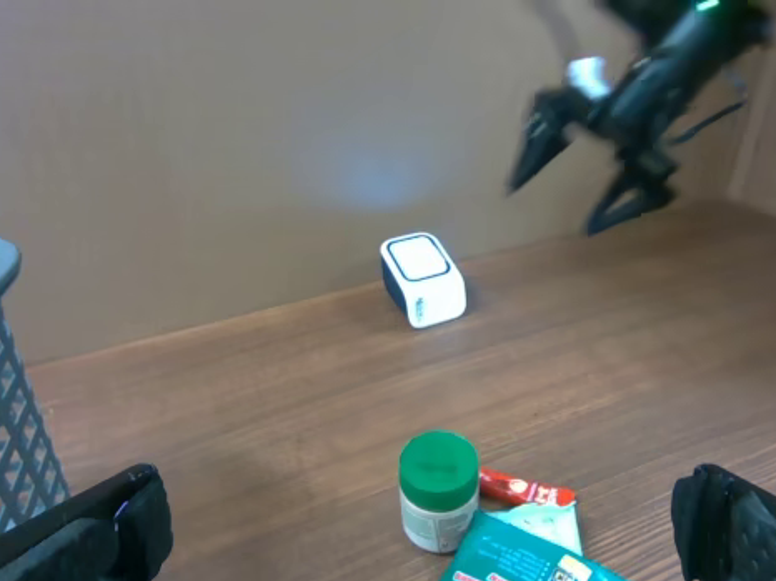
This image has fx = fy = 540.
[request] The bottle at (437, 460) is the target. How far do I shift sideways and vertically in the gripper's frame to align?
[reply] 0.6 cm right; 23.4 cm down
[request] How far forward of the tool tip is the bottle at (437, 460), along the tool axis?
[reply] roughly 26.4 cm
